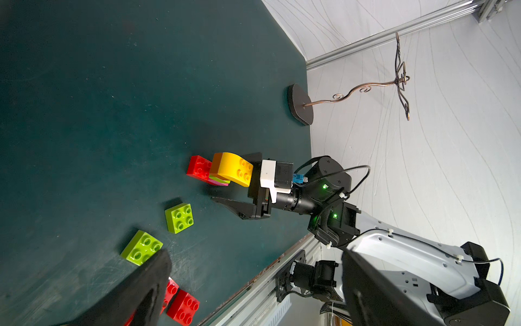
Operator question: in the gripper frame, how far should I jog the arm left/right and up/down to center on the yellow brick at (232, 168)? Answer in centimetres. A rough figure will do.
Left by 4 cm / down by 4 cm.
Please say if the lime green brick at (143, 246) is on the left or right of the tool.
Left.
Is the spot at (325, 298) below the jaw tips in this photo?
Yes.
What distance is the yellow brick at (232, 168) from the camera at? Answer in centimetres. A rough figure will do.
About 26 cm.
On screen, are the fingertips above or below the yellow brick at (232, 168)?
Below.
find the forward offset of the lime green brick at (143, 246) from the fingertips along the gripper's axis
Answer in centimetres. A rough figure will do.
About 9 cm.
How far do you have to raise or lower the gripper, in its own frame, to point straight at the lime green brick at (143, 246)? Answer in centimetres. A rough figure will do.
Down by 11 cm.
